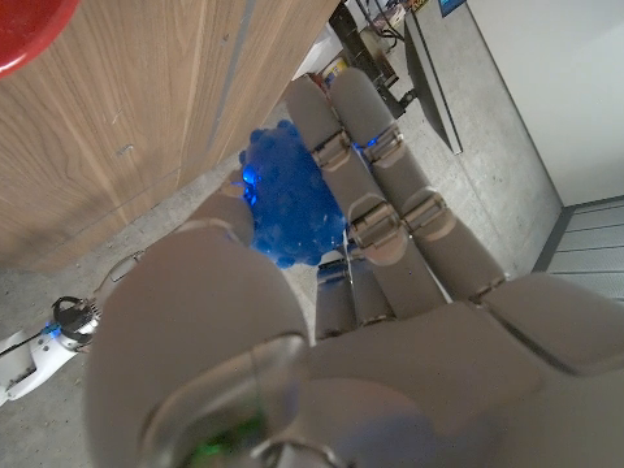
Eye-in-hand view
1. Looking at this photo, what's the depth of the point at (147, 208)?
0.87 m
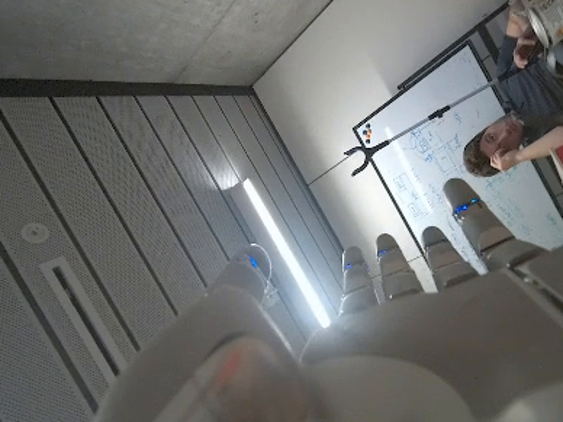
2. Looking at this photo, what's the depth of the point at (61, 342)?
1.21 m
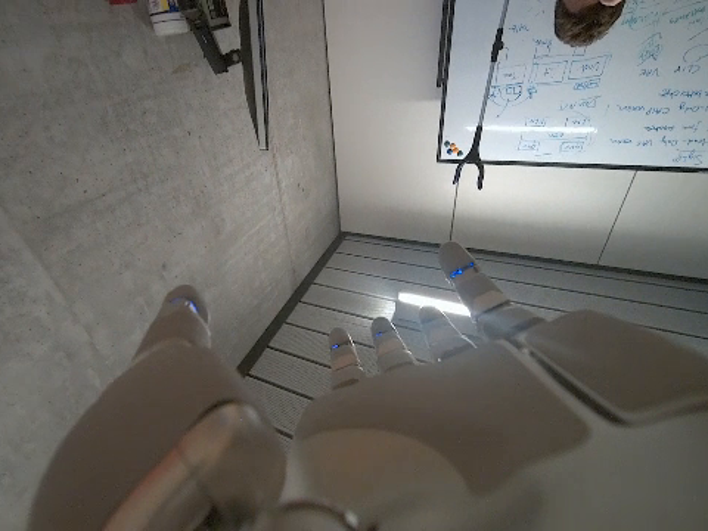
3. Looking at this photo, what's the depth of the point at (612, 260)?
2.23 m
